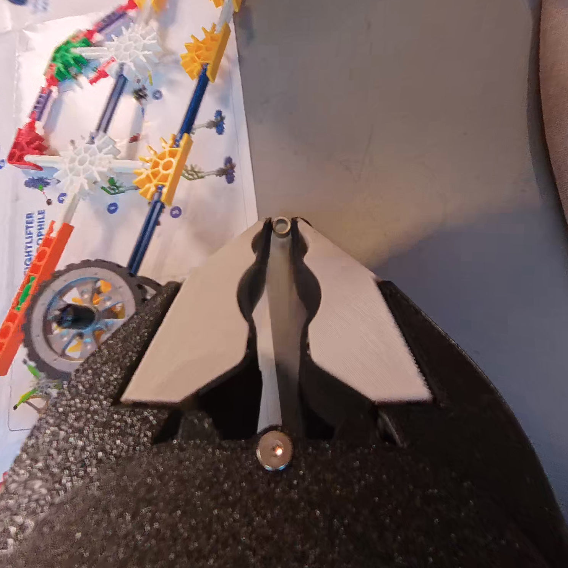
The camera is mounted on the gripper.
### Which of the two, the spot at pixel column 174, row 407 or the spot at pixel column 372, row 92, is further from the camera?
the spot at pixel column 372, row 92

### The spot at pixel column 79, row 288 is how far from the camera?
0.120 m

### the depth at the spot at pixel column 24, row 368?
0.166 m

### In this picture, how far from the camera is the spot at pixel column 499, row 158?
0.150 m

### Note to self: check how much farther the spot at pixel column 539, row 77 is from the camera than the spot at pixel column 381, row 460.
0.097 m

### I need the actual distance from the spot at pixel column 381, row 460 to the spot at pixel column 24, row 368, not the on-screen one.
0.189 m

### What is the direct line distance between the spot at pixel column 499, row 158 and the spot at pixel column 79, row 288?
0.201 m

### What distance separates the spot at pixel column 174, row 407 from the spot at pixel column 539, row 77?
0.223 m

